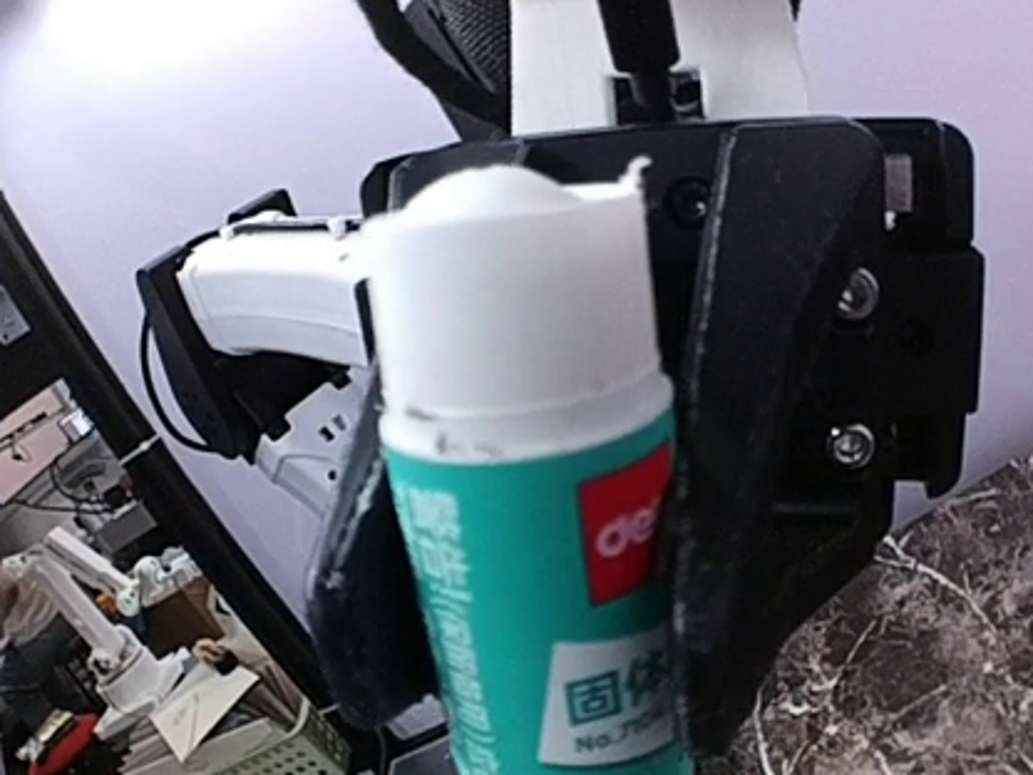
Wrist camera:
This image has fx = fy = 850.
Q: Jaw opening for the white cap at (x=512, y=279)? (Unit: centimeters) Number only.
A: 1.9
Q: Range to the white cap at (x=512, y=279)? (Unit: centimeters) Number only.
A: 5.4
